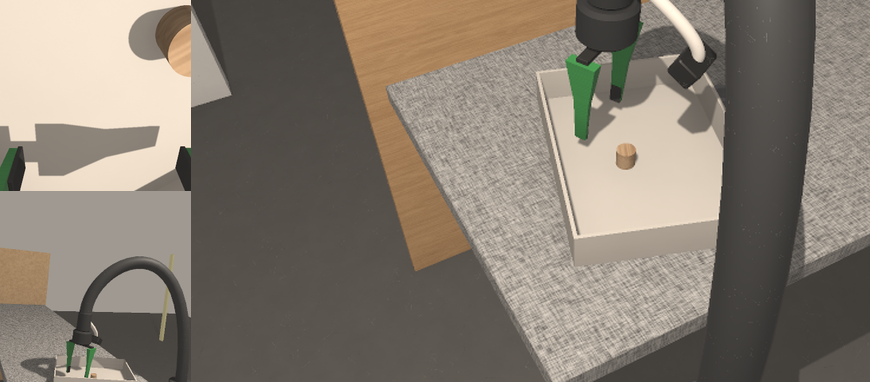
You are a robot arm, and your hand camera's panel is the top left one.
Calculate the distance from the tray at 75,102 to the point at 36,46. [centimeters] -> 3.5
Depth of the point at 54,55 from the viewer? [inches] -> 5.1
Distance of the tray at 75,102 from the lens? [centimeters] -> 14.3
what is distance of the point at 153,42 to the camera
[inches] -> 5.0
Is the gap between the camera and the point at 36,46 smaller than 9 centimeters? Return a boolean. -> false
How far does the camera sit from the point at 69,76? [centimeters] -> 13.5
